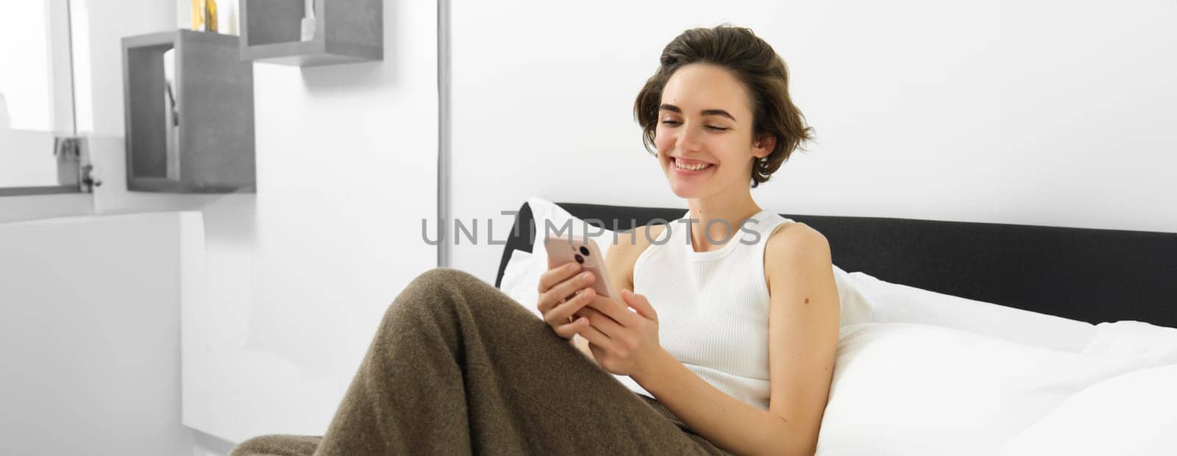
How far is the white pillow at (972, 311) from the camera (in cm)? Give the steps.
Opposite edges: (853, 285), (1091, 339)
True size ≈ 37.4 cm
Size in the image = √((1091 - 853)² + (339 - 285)²) = 244 px
Focal length ≈ 770 px
Distance = focal length × true size / size in the image = 770 × 37.4 / 244 = 118.0 cm
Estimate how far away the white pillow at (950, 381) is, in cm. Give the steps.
Opposite edges: (836, 370), (1124, 370)
True size ≈ 34.5 cm
Size in the image = 1124 - 836 = 288 px
Distance = focal length × true size / size in the image = 770 × 34.5 / 288 = 92.2 cm
